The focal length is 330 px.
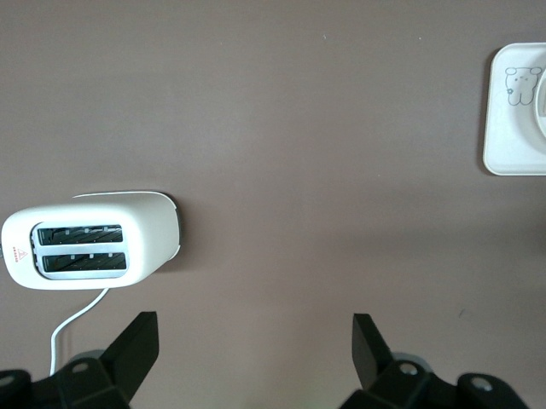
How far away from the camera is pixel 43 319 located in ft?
2.206

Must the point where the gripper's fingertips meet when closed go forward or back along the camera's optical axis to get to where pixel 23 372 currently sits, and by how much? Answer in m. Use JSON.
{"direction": "back", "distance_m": 0.064}

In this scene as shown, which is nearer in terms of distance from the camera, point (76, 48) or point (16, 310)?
point (76, 48)

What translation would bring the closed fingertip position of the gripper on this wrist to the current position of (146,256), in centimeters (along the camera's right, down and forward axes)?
(-18.3, 0.9, 32.8)

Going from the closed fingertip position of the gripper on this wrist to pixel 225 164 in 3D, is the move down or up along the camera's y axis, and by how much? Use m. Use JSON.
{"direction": "up", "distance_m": 0.144}

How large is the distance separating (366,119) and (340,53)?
123mm

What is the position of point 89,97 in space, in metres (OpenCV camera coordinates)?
(-0.342, -0.203, 0.601)

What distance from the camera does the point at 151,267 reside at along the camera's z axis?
0.514 m

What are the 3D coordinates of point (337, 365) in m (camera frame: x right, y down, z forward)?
(0.124, 0.316, 0.661)

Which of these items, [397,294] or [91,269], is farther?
[397,294]

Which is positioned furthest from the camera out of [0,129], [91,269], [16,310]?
[16,310]

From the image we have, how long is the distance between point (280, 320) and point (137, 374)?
55.1cm

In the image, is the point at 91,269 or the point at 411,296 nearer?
the point at 91,269

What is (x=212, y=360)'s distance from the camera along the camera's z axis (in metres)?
0.671

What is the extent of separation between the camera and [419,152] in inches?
23.36

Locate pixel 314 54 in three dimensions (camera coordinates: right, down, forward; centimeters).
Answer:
(6.8, -26.9, 57.5)

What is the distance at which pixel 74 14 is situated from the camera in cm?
58.0

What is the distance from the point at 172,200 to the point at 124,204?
12.7 cm

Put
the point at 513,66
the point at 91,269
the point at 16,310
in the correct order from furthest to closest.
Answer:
the point at 16,310
the point at 513,66
the point at 91,269

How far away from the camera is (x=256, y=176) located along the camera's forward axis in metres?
0.611

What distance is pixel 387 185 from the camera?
604mm

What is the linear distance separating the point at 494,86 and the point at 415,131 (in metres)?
0.151

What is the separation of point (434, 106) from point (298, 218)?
31.3 centimetres

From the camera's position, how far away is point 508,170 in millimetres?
587

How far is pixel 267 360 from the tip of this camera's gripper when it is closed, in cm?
55.8

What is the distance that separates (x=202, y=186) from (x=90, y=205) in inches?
7.62

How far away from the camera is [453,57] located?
56.7cm
